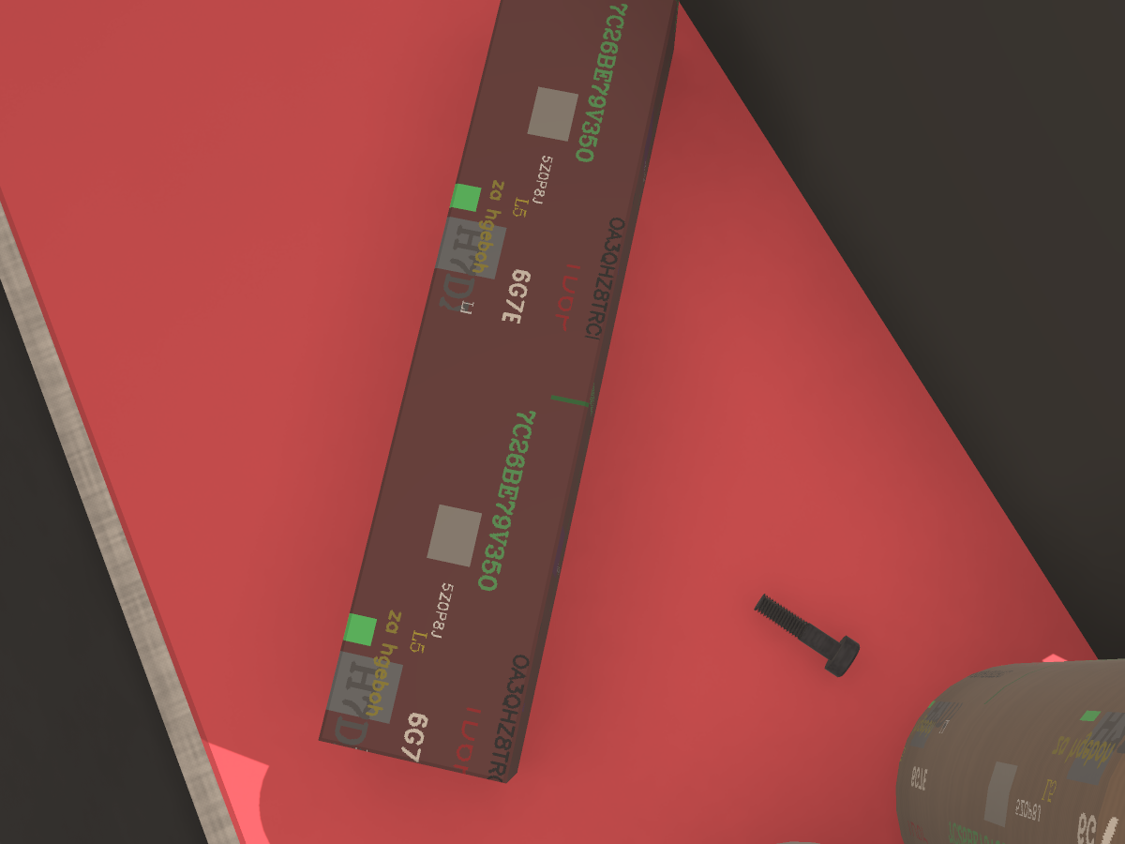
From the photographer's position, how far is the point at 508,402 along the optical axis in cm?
28.9

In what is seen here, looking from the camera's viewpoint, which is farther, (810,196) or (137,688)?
(137,688)

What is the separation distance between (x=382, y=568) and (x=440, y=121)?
0.416 feet

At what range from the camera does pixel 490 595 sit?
0.920 ft

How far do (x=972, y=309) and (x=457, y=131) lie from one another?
0.14 m

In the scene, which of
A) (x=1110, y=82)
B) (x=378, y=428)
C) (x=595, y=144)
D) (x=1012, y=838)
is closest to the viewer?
(x=1110, y=82)

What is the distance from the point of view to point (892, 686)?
12.14 inches

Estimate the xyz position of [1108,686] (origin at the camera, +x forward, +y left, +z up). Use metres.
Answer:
(0.208, -0.088, -0.043)

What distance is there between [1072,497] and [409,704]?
14.8cm

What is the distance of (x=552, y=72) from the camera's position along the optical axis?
304mm

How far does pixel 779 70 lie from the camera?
0.30 m

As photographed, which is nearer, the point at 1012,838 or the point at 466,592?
the point at 1012,838

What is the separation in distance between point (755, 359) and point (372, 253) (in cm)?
10.3

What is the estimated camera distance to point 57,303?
33.5 cm

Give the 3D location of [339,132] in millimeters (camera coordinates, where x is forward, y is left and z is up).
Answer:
(341, 59, 77)

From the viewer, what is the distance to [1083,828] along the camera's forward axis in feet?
0.60

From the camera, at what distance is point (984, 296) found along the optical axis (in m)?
0.26
